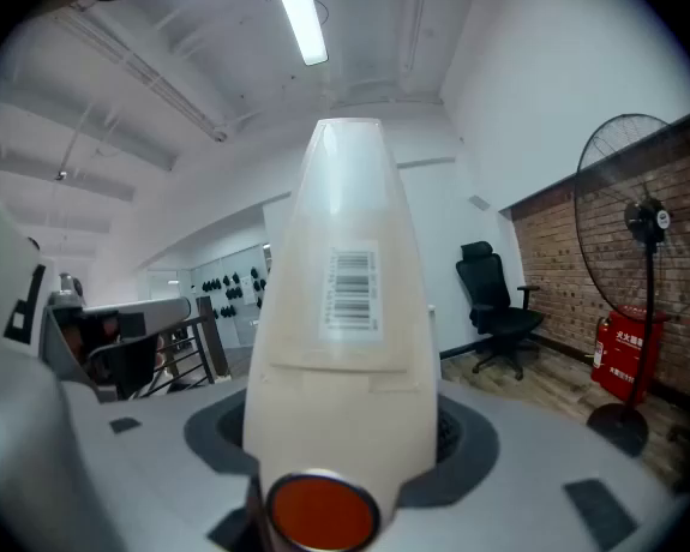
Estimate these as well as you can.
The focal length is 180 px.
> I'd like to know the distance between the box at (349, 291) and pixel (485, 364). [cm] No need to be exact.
Around 217 centimeters.
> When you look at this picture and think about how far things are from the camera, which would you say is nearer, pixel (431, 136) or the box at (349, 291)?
The box at (349, 291) is closer.
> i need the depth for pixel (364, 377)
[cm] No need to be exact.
I'd say 7 centimeters.
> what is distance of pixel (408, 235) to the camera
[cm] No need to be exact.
The camera is 10 centimeters from pixel (408, 235).
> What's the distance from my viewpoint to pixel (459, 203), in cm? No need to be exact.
It's roughly 180 centimeters from the lens.
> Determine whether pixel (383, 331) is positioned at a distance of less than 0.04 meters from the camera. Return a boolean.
false
